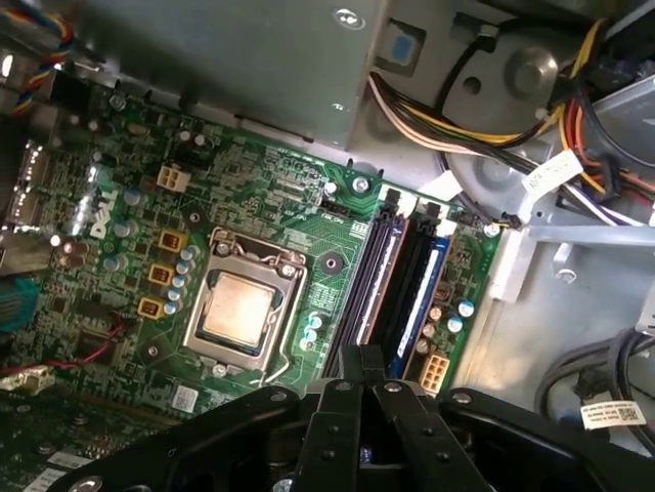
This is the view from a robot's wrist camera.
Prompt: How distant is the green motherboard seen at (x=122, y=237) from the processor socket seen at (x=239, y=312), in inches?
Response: approximately 3 inches

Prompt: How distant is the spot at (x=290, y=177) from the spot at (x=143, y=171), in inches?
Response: approximately 3 inches

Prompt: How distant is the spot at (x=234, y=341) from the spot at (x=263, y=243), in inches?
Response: approximately 2 inches

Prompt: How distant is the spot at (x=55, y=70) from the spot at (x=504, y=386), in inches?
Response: approximately 11 inches

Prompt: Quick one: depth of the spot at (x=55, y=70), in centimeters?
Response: approximately 18 centimeters

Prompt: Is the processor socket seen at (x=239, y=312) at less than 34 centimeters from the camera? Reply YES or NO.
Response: YES

